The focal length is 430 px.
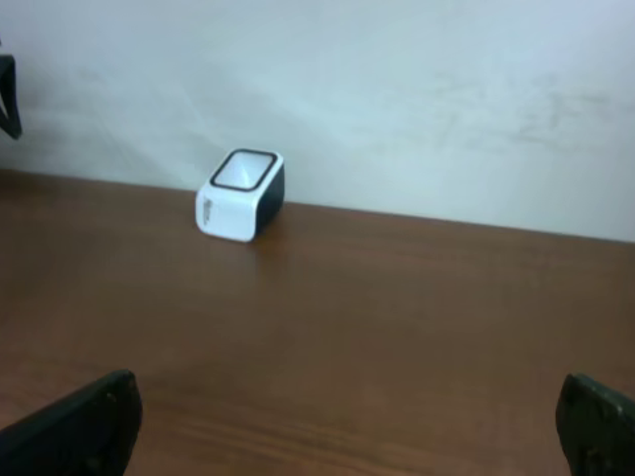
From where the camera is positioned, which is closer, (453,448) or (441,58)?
(453,448)

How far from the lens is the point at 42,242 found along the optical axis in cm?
58.8

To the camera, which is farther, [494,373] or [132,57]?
[132,57]

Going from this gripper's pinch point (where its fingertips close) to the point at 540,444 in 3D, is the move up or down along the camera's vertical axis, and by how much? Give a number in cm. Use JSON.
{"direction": "down", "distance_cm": 12.4}

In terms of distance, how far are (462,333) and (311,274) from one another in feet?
0.614

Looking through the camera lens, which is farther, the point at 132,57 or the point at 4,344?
the point at 132,57

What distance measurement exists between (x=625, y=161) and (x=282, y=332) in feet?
1.624

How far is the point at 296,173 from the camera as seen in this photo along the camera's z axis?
674 mm

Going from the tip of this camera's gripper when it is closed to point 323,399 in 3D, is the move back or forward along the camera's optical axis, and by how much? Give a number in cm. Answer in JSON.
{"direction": "forward", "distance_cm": 26.3}

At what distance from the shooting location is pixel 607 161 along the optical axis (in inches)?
21.42

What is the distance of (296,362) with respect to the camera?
0.394 metres

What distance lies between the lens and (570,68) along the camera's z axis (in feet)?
1.662

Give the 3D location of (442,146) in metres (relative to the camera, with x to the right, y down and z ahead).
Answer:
(0.177, -0.129, 0.594)

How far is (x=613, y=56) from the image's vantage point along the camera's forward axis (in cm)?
48.8

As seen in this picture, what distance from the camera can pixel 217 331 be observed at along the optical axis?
0.433 meters

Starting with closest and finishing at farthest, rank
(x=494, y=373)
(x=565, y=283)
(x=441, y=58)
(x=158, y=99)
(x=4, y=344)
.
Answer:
(x=494, y=373) < (x=4, y=344) < (x=565, y=283) < (x=441, y=58) < (x=158, y=99)

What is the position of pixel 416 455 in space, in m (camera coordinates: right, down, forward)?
(0.073, 0.161, 0.311)

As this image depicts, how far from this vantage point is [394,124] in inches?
23.57

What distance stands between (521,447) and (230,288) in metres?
0.327

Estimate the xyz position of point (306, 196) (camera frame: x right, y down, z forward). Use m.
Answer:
(-0.017, -0.066, 0.687)

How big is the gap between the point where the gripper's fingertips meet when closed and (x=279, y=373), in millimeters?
303

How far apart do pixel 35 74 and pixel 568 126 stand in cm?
80.6

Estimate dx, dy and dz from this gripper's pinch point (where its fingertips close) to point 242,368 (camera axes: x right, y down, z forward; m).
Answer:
(-0.073, 0.082, 0.296)

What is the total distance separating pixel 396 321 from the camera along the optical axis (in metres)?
0.441

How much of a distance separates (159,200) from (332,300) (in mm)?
373

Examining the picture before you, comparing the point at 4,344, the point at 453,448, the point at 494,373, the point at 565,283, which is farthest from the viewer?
the point at 565,283

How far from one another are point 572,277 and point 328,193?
360mm
